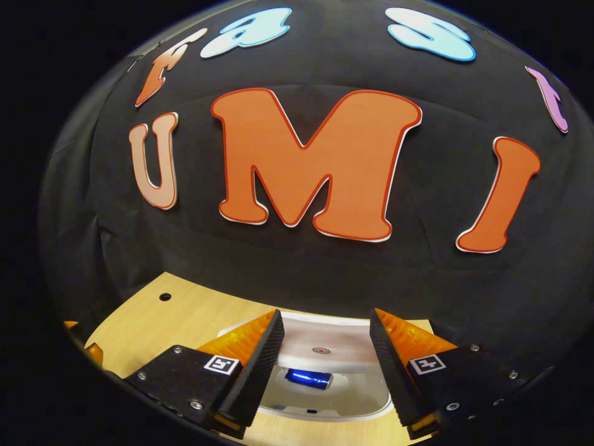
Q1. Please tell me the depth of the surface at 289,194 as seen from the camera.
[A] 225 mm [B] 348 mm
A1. [B]

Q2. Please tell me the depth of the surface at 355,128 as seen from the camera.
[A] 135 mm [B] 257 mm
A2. [B]

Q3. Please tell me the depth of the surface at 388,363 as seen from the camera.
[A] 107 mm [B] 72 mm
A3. [B]

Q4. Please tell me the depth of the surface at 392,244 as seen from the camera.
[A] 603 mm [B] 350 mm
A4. [B]

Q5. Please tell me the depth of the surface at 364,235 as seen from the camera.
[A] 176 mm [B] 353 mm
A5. [B]

